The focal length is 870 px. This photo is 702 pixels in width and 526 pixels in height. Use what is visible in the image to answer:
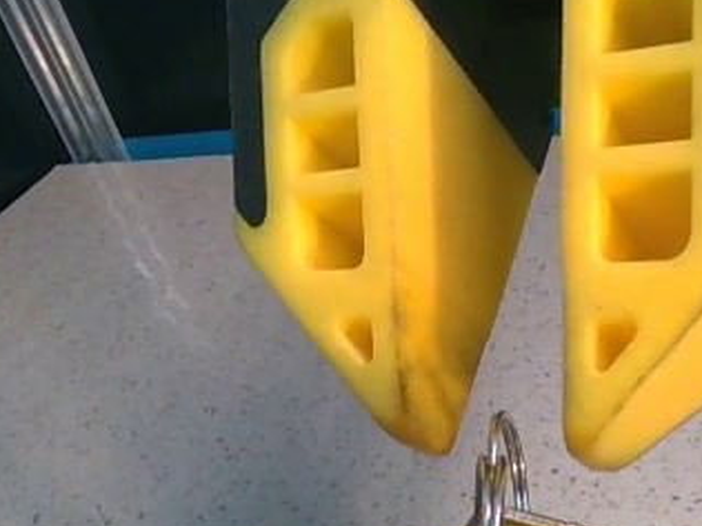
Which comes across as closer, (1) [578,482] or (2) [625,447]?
(2) [625,447]

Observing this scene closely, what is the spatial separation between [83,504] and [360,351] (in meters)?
0.400

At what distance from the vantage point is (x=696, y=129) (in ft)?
0.286

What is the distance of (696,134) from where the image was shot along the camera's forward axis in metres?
0.087

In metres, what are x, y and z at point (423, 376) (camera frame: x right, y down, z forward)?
(0.009, 0.015, 0.112)

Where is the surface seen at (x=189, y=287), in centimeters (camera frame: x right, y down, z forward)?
(-11.0, 1.7, 62.5)

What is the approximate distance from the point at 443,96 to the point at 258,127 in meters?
0.026

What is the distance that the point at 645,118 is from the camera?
3.74 inches

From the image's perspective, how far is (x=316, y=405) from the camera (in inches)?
19.02

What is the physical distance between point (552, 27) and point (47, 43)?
0.791 meters

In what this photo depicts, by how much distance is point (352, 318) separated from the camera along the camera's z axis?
11.2 cm

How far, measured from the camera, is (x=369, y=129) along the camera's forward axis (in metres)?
0.112

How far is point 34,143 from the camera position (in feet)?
2.852

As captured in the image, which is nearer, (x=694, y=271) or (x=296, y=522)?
(x=694, y=271)

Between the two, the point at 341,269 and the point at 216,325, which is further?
the point at 216,325

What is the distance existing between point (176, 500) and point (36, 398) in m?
0.156

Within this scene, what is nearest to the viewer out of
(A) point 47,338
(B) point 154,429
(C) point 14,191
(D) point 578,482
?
(D) point 578,482

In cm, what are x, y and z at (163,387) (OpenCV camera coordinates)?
(-11.0, 7.4, 53.5)

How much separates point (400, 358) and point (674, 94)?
4.6 centimetres

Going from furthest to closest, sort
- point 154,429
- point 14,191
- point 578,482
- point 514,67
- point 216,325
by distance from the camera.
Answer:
point 14,191 → point 216,325 → point 154,429 → point 578,482 → point 514,67

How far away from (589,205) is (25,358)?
1.870 feet

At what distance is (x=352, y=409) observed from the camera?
1.545 feet

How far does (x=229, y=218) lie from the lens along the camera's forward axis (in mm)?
693
